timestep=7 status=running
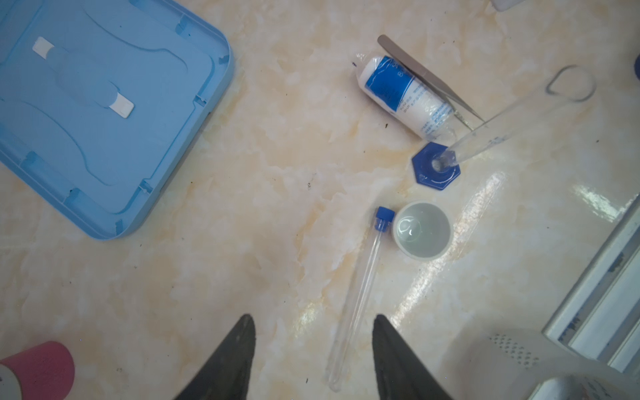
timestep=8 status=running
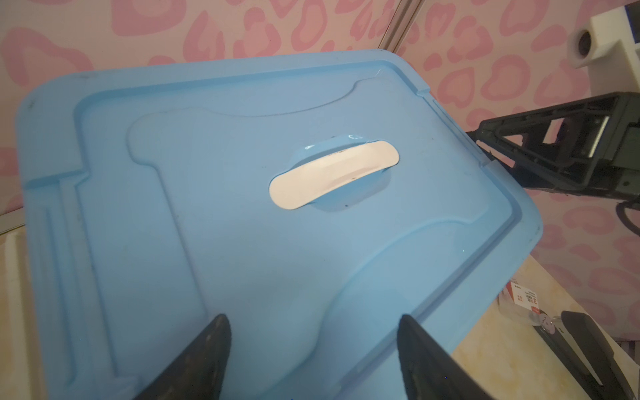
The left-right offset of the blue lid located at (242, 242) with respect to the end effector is 0.035 meters left.
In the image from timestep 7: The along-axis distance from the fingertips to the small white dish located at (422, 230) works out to 0.107 meters.
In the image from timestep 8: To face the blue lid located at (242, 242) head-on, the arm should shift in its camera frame up.
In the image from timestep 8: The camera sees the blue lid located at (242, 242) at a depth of 0.119 meters.
